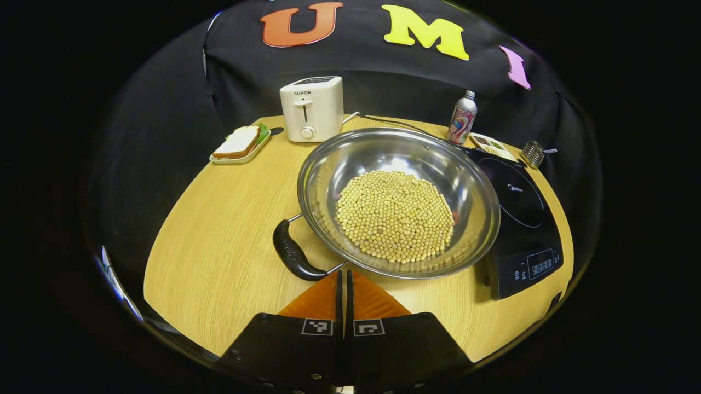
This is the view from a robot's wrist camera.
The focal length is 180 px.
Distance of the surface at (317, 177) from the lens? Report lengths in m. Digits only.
0.228
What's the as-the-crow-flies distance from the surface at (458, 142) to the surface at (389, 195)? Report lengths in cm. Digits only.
31.7
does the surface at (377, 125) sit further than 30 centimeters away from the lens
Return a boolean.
True
